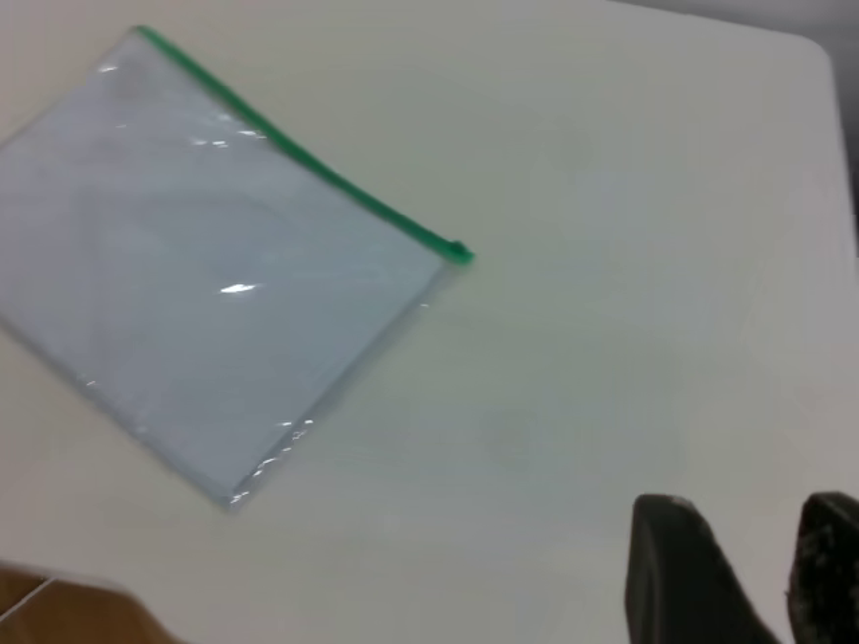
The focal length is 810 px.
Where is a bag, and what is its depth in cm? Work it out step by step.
Pixel: (215, 269)
Opposite edges: (79, 387), (287, 141)
Apparent span = √((287 - 79)² + (387 - 141)²) = 322 px
Real span ≈ 22.7 cm
Distance from the camera = focal length × real span / apparent span = 810 × 22.7 / 322 = 57.1 cm
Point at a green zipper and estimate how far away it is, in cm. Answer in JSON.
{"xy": [295, 148], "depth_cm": 59.7}
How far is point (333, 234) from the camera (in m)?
0.563
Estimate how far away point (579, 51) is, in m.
0.669
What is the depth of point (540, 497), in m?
0.479
